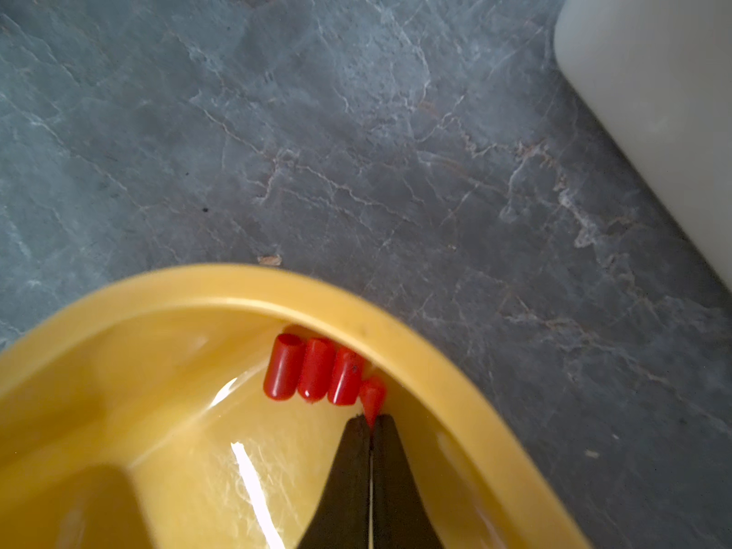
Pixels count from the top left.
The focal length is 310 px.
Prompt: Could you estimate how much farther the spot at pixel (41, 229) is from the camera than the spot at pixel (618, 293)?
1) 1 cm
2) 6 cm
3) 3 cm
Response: 3) 3 cm

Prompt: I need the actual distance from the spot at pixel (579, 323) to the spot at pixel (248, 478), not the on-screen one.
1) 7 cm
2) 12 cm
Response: 2) 12 cm

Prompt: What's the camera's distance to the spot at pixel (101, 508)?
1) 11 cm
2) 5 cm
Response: 1) 11 cm

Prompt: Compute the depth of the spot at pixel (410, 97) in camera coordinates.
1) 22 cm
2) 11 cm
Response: 2) 11 cm

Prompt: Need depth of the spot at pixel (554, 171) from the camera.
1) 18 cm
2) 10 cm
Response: 2) 10 cm

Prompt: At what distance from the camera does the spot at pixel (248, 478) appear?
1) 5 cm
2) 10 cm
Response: 2) 10 cm

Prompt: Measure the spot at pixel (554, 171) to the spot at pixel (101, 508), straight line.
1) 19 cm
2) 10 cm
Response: 1) 19 cm

